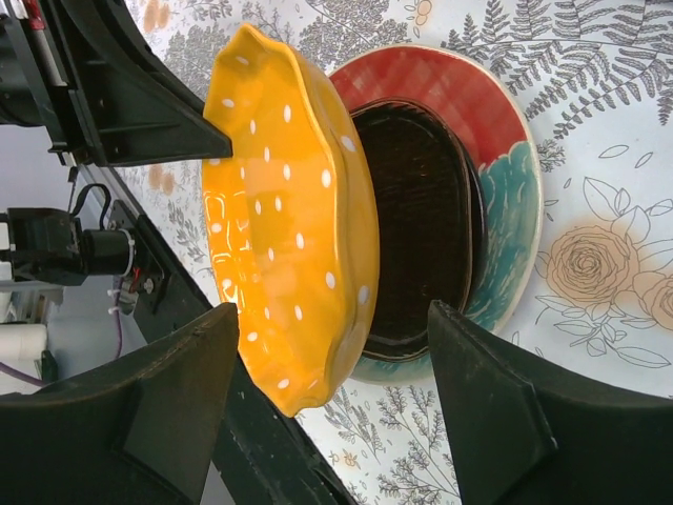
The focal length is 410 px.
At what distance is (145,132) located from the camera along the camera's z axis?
26.3 centimetres

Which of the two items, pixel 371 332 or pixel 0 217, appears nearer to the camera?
pixel 371 332

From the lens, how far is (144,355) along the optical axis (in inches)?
3.70

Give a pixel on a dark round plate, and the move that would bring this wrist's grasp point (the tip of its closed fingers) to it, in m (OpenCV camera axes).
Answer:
[421, 226], offset (0.047, -0.036, 0.076)

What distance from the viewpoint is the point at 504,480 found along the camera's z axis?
0.081m

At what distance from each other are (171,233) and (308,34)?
28.7 centimetres

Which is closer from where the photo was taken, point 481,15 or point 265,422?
point 481,15

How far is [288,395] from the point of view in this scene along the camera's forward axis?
213mm

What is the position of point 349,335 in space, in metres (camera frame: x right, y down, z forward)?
(0.005, 0.030, 0.158)

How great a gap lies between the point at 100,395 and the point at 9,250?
0.482 metres

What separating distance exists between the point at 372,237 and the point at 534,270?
12.0cm

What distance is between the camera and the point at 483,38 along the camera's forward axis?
247 mm

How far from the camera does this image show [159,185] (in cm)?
52.9

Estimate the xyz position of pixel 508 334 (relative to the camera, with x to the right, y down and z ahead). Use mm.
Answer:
(99, 44, 237)

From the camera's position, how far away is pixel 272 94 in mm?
213

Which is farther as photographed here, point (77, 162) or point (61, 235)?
point (61, 235)

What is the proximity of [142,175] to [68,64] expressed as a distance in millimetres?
351

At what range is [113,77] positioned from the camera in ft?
0.801
